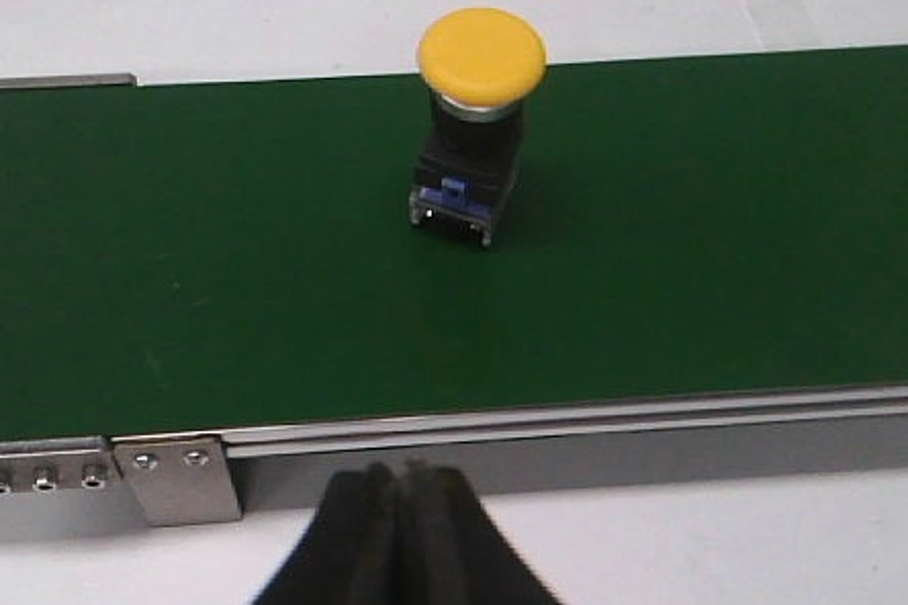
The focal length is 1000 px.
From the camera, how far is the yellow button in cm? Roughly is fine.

about 29 centimetres

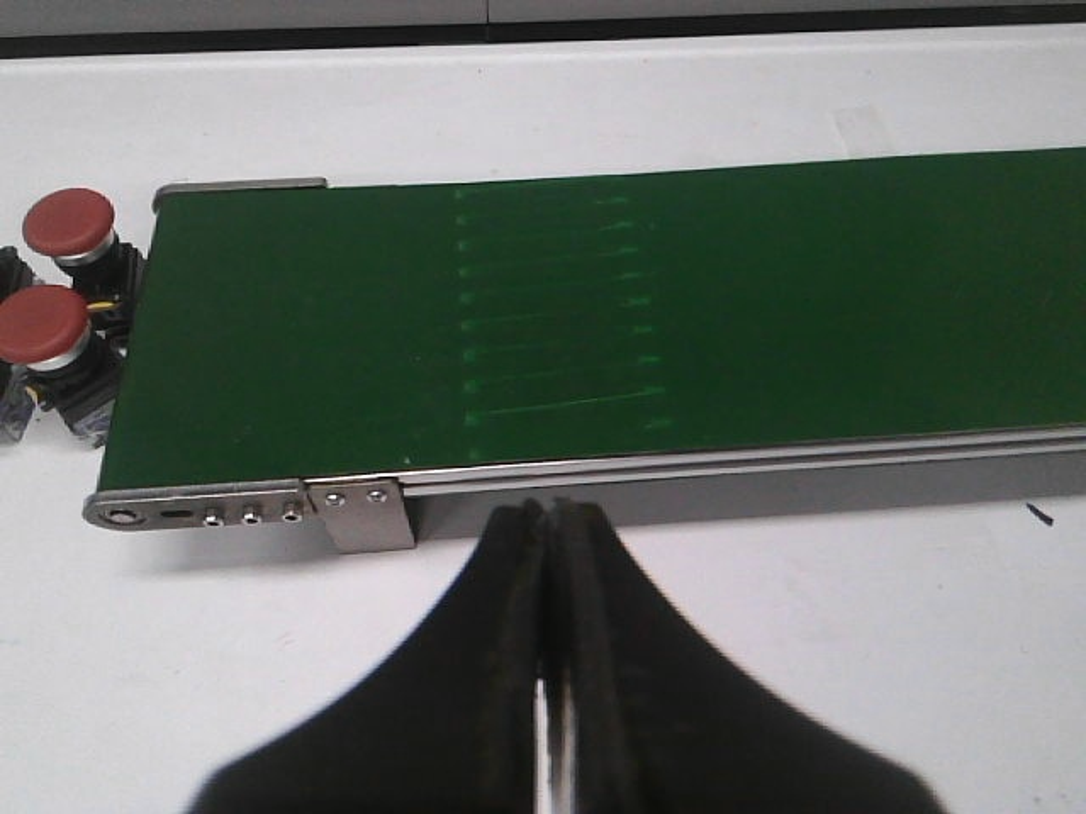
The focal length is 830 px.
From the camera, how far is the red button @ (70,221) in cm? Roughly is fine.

about 37 centimetres

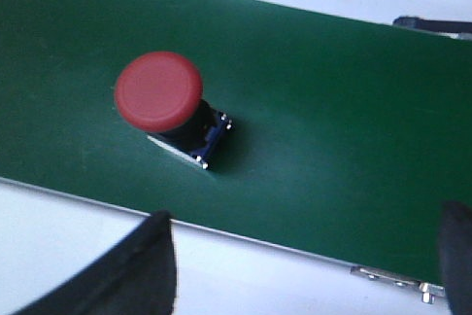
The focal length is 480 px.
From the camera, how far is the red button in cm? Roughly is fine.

about 21 centimetres

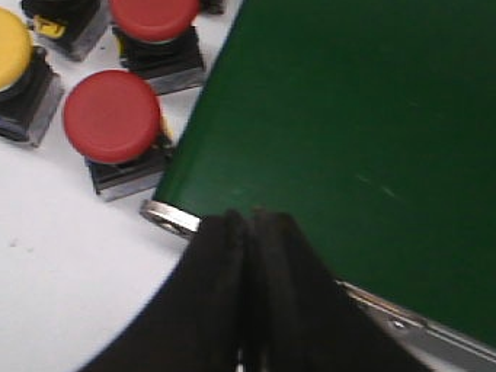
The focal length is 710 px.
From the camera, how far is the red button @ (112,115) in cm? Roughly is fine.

about 28 centimetres

